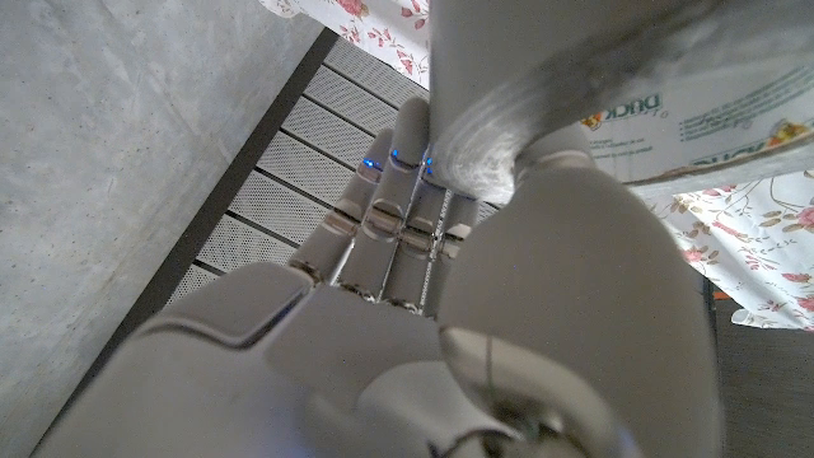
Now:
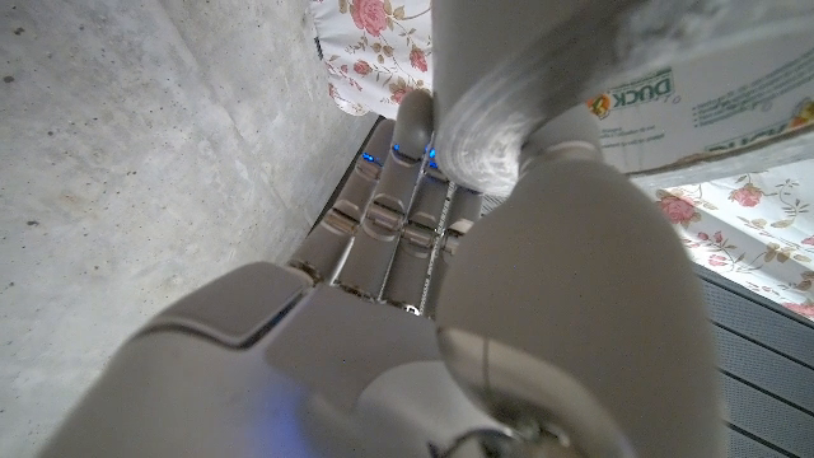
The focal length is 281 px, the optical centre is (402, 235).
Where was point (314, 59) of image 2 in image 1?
out of view
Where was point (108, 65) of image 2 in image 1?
out of view
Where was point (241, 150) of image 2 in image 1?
[111, 35]
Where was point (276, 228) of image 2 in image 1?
[179, 158]
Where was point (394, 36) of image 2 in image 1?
out of view
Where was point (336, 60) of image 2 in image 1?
out of view
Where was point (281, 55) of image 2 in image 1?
out of view
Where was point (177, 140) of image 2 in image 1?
out of view
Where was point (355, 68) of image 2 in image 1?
out of view
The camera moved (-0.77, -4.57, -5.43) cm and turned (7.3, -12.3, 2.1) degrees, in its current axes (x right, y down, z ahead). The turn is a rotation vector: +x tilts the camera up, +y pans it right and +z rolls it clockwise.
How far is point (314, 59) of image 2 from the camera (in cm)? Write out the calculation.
In image 1: out of view, so can't triangulate
Depth by eye ≈ 77.9 cm
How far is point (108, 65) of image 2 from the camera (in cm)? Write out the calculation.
In image 1: out of view, so can't triangulate
Depth by eye ≈ 40.0 cm
